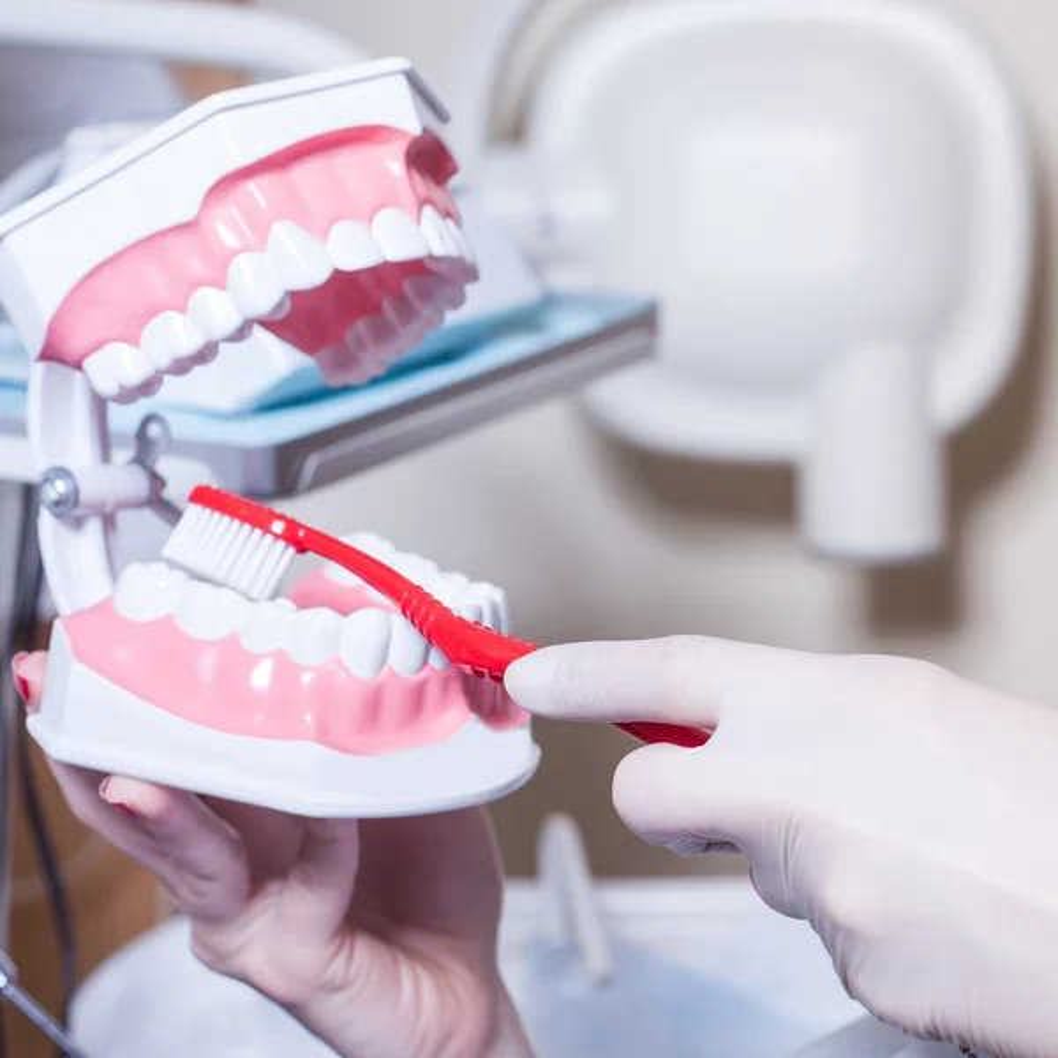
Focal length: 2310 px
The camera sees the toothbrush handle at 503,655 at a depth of 53.6 cm.
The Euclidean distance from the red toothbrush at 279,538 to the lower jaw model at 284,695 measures 4.0 cm.
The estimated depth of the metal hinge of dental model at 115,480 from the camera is 57.8 cm.
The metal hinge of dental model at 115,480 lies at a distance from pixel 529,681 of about 12.5 cm.
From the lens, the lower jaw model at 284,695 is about 54.8 cm away.
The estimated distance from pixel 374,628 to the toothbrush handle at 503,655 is 3.5 cm.
